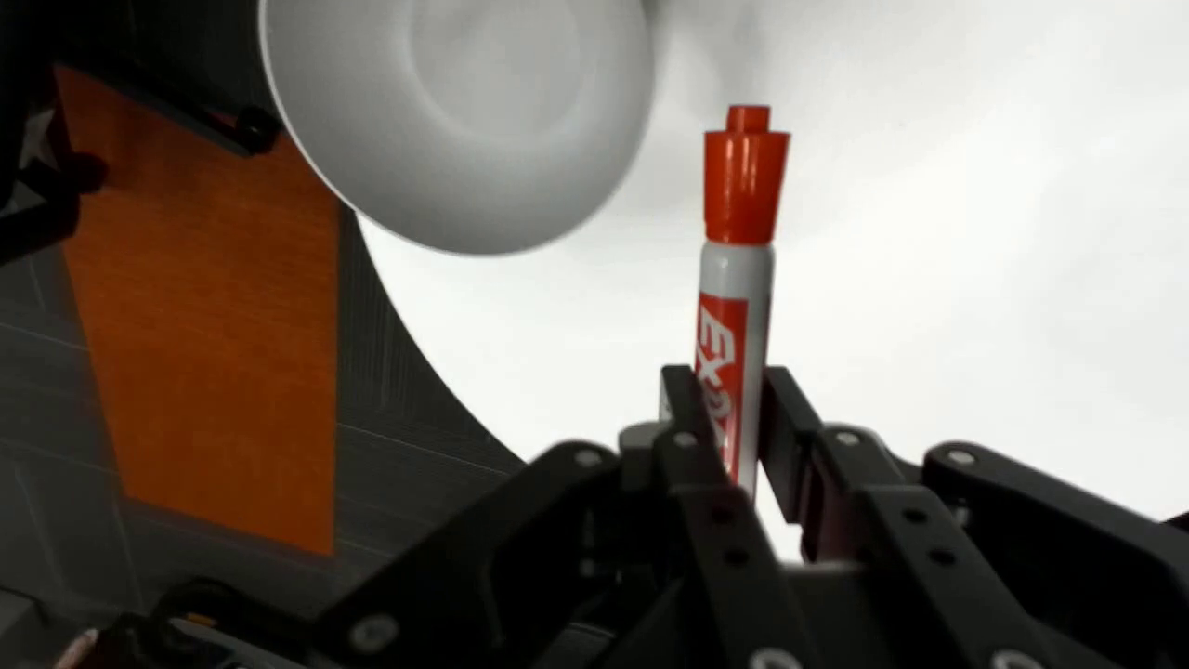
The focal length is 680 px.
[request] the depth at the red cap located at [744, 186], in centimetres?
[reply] 14.3 cm
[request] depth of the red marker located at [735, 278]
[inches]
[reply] 5.9 in
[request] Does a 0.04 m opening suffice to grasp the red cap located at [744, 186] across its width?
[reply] Yes
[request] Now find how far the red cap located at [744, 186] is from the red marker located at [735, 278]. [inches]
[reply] 0.8 in
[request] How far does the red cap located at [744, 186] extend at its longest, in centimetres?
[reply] 2.9 cm
